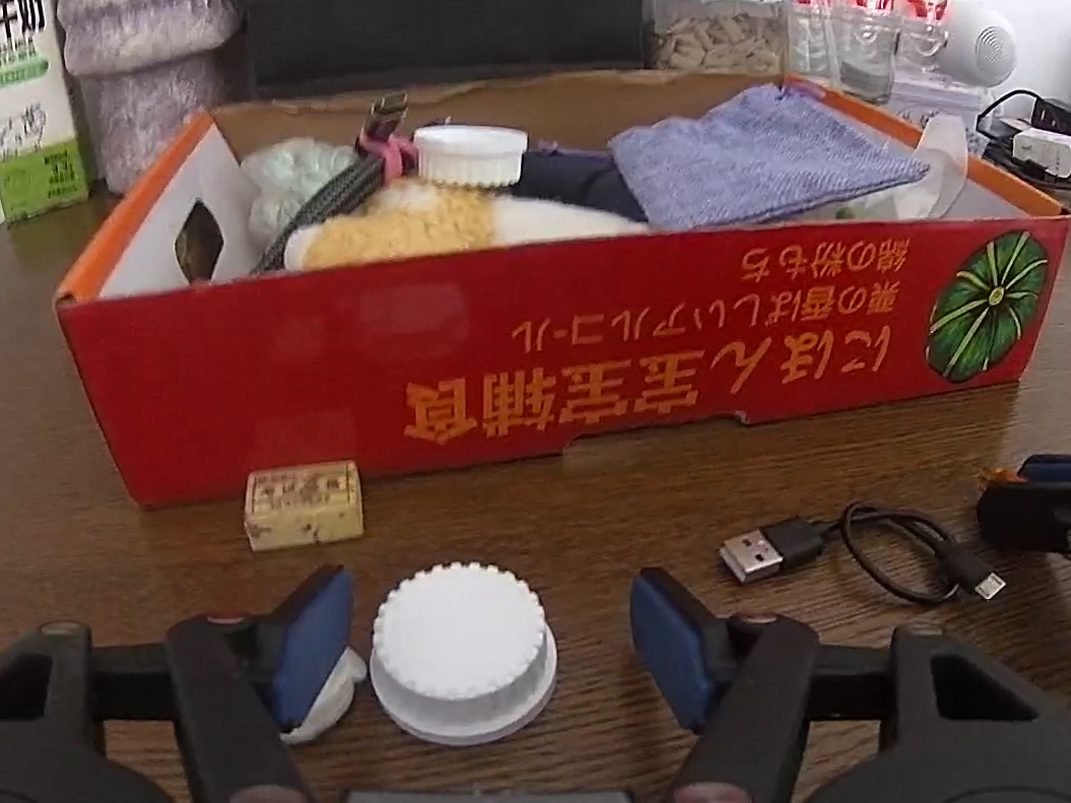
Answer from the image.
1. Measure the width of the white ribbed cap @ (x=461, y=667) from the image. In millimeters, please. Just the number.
39
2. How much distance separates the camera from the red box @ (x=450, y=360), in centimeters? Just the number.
19.6
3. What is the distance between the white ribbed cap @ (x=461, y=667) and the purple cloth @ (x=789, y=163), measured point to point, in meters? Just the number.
0.205
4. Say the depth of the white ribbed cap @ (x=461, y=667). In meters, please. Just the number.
0.146
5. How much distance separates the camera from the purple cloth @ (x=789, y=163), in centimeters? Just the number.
24.8
